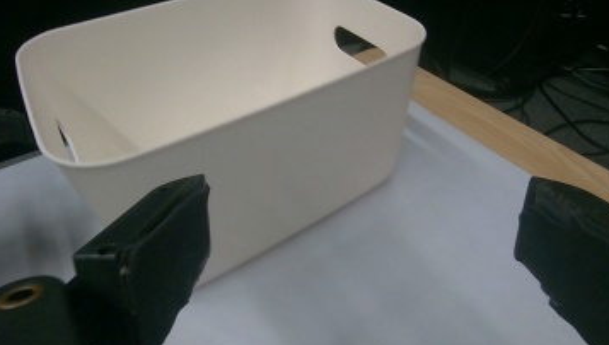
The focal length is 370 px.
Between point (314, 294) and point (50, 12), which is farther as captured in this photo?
point (50, 12)

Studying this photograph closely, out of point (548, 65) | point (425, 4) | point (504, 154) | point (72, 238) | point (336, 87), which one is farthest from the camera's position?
point (548, 65)

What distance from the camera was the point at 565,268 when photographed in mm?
72

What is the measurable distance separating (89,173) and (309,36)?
0.280 m

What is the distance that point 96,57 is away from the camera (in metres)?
0.311

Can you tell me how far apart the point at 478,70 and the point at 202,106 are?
1.428m

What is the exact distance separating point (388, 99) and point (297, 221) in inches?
4.63

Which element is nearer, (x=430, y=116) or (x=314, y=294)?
(x=314, y=294)

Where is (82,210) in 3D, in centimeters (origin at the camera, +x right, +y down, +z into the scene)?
(-20.6, 3.6, 35.6)

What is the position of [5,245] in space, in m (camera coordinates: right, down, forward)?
(-0.258, 0.063, 0.334)

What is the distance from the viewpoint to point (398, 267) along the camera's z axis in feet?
0.967

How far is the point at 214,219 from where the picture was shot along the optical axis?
0.242 m

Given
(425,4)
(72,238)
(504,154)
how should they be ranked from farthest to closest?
(425,4) → (504,154) → (72,238)

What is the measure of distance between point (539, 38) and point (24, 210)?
1.569 meters

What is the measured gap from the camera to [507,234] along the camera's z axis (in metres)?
0.309

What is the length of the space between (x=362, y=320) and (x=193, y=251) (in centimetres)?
21.6

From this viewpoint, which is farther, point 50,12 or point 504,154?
point 50,12

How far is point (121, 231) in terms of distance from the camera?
2.62 inches

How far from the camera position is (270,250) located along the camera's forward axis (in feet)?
1.026

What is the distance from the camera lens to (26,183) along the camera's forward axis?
0.387 metres

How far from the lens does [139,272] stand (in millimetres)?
63

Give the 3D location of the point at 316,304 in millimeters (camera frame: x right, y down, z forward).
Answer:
(9, 99, 277)

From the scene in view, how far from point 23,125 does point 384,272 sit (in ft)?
0.931
